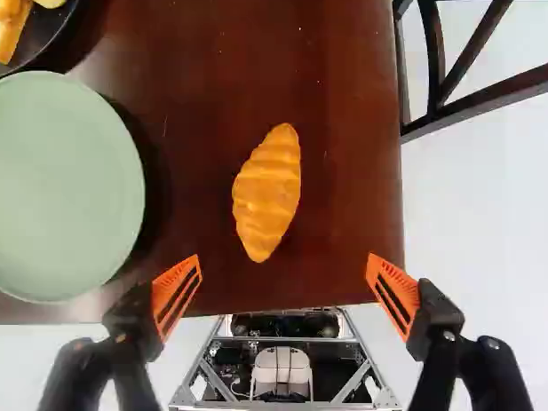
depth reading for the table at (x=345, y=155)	23.1 cm
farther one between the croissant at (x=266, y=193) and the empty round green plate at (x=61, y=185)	the empty round green plate
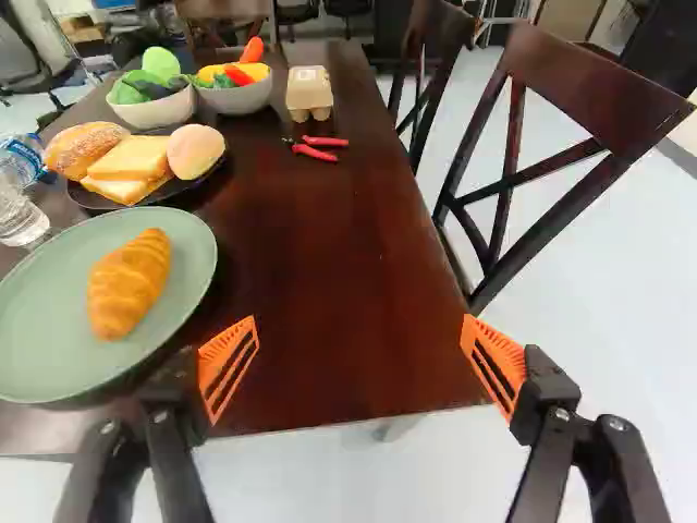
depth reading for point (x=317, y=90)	49.4 cm
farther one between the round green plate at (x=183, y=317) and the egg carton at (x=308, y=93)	the egg carton
